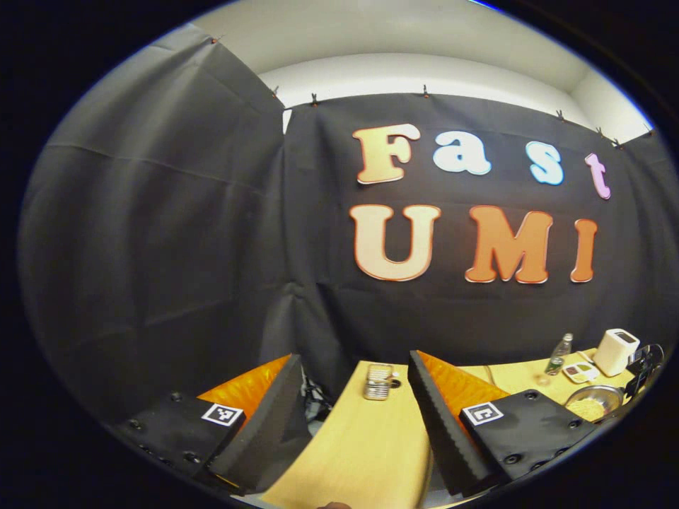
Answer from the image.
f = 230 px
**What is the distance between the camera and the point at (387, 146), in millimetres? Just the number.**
807

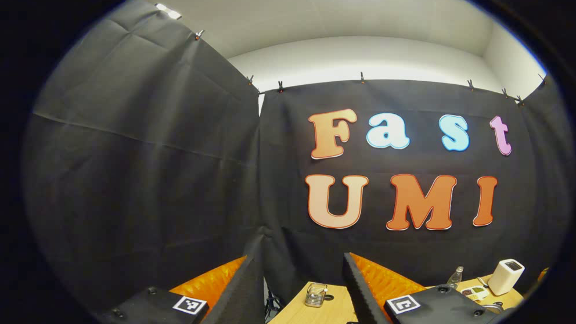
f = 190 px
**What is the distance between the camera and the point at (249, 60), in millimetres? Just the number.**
1927

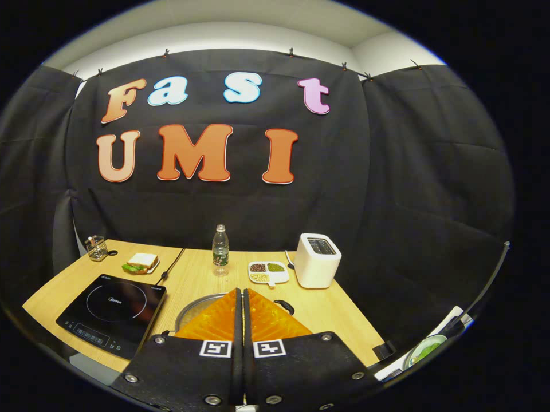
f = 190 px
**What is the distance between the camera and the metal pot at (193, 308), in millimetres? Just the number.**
372

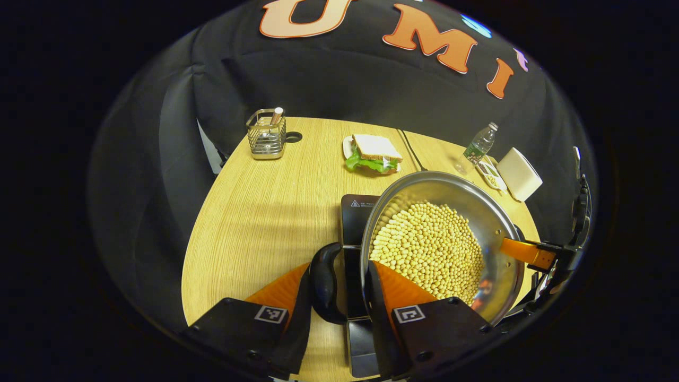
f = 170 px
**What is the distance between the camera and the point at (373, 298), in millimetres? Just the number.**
77

